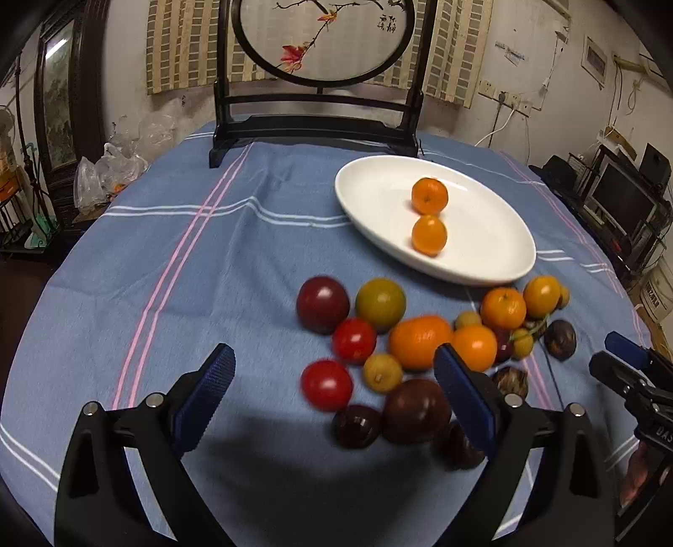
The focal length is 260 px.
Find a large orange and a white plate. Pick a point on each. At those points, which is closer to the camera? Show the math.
Large orange: at (414, 338), depth ≈ 14.6 cm
White plate: at (489, 248), depth ≈ 26.8 cm
Comparison: 14.6 < 26.8
Closer: large orange
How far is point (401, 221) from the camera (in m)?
0.280
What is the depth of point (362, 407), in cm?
12.5
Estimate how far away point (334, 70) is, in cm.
32.7
